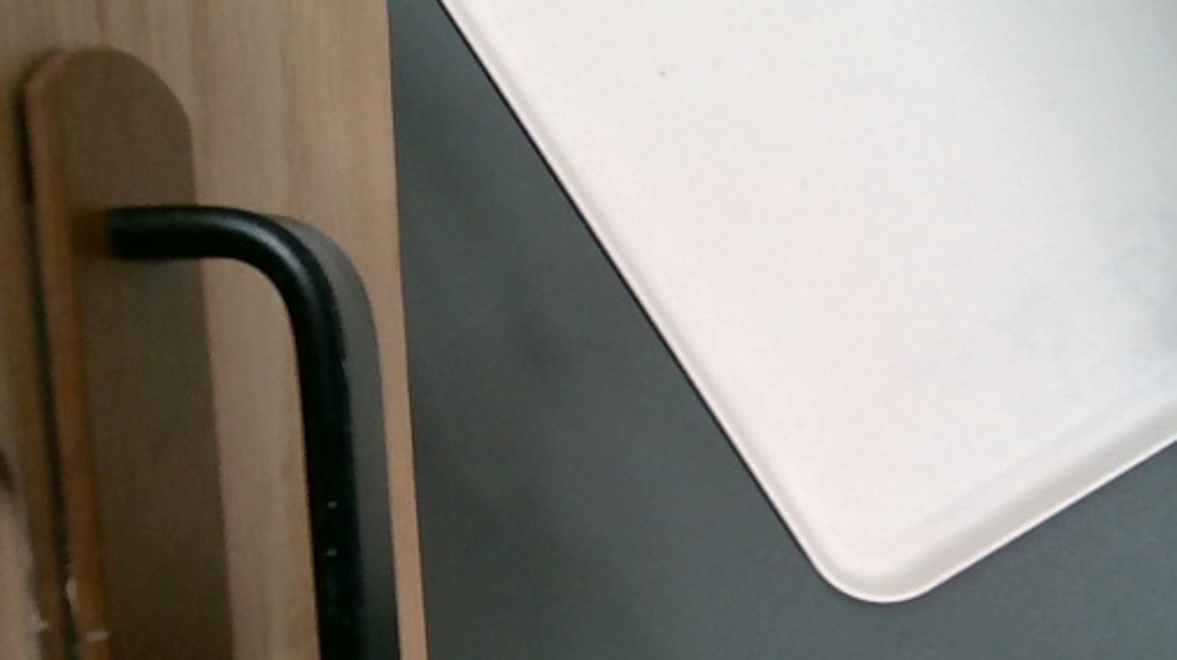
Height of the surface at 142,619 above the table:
27.0 cm
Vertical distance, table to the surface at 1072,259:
0.0 cm
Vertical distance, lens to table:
38.7 cm
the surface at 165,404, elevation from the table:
25.7 cm
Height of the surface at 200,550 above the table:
25.3 cm
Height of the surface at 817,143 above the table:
0.0 cm
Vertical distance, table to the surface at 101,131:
26.1 cm
